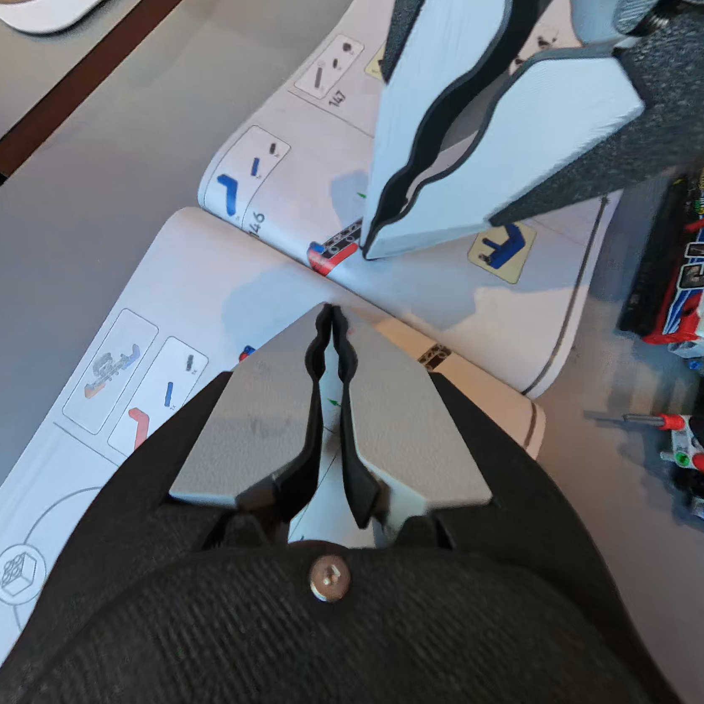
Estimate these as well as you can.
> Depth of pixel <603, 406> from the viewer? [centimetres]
18.0 cm
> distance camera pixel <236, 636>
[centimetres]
4.5 cm
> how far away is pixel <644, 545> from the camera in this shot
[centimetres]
17.2 cm
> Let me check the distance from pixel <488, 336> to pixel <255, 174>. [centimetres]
14.5 cm
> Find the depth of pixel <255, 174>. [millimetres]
174 mm
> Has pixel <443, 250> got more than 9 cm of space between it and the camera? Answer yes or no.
yes
